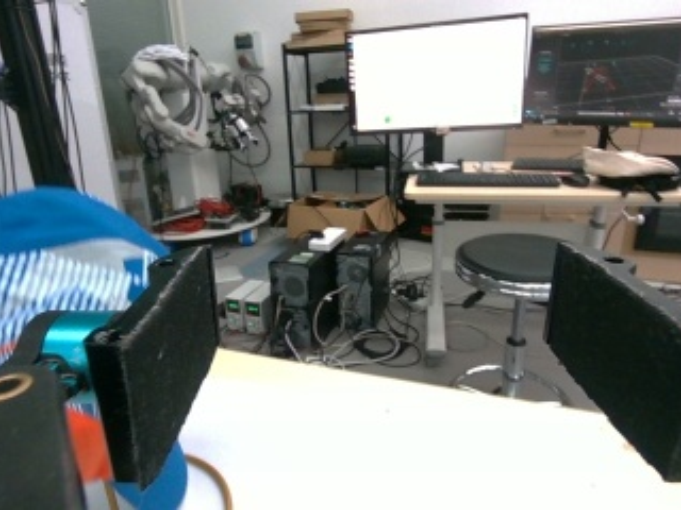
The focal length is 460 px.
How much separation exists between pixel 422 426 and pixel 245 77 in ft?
11.558

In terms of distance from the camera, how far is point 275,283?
1.773 meters

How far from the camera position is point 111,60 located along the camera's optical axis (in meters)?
3.012

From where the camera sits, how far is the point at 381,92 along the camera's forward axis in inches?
67.63

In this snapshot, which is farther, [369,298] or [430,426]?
[369,298]

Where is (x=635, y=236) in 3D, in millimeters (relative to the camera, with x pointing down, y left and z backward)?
(-91, -1485, -2337)

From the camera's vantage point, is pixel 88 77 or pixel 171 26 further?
pixel 171 26

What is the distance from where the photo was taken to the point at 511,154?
242.5 cm

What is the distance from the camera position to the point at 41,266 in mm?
216

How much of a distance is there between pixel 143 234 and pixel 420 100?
158.6 centimetres

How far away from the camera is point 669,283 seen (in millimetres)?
2306

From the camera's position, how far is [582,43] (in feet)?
5.166

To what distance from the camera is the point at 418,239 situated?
309.8 centimetres

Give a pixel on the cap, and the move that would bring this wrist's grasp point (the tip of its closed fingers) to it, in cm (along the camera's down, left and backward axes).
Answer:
[32, 277], offset (0.4, 15.0, -9.9)

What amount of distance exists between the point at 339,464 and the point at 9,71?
1.445m

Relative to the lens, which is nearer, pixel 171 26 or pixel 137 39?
pixel 137 39

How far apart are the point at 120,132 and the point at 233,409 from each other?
3.172 m

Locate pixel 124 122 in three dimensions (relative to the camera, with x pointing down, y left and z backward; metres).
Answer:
(-0.903, 1.465, -3.106)
